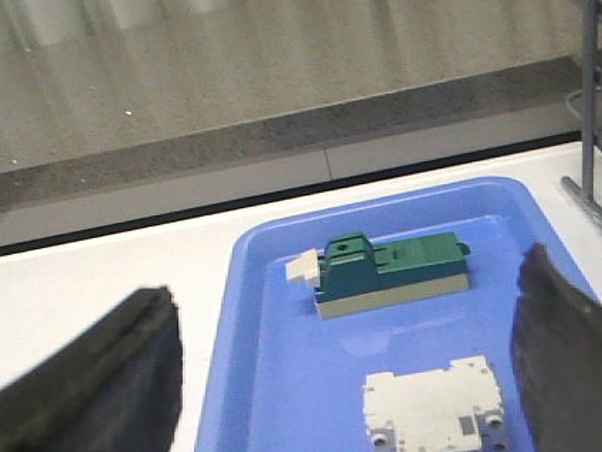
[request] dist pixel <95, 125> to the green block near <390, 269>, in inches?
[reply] 16.9 in
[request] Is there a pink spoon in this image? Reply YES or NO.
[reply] NO
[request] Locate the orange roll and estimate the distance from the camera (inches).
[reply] I don't see any orange roll in this image.
